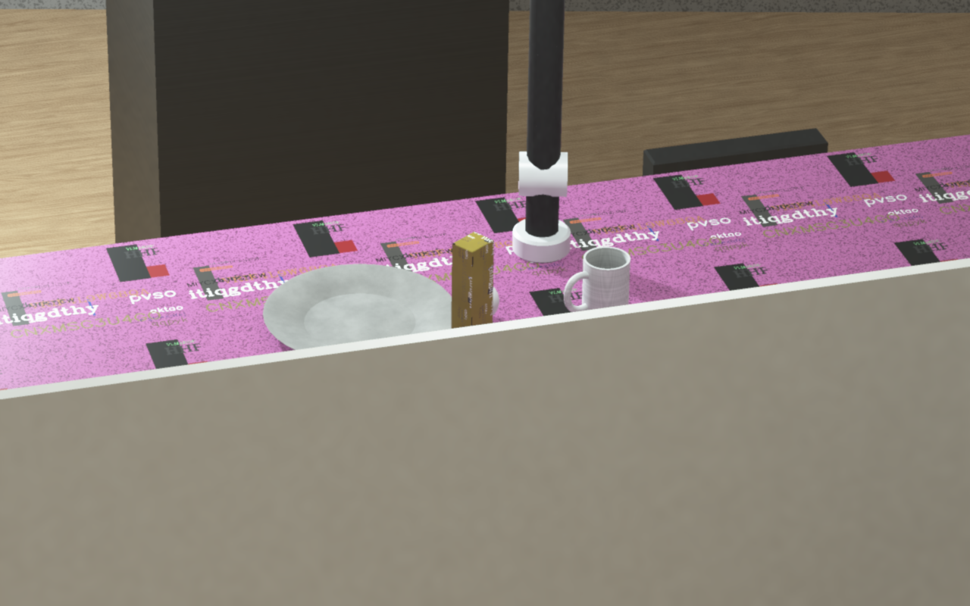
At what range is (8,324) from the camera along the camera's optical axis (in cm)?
531.3

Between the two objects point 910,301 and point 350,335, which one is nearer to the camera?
point 910,301

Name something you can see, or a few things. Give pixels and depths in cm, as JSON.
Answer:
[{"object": "box", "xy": [472, 281], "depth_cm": 516.0}, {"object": "mug", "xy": [602, 279], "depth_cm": 529.4}]

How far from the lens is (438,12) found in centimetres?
661.5

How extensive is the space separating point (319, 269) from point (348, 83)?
126.0 cm

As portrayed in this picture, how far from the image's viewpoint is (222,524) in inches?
185.98

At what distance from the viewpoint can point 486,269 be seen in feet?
16.98

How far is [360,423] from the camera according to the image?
470.8 cm

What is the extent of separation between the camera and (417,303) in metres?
5.36

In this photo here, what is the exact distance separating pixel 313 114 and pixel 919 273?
2.02 meters

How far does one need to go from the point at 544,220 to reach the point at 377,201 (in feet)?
4.38

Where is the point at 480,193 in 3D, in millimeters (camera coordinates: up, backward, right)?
(194, -6820, -9)

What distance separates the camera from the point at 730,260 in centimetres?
549.5

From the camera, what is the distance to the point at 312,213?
265.49 inches

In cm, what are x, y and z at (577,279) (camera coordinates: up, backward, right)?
(3.2, -529.4, 12.7)

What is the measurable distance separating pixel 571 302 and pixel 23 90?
2.82m

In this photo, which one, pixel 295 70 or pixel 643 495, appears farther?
pixel 295 70
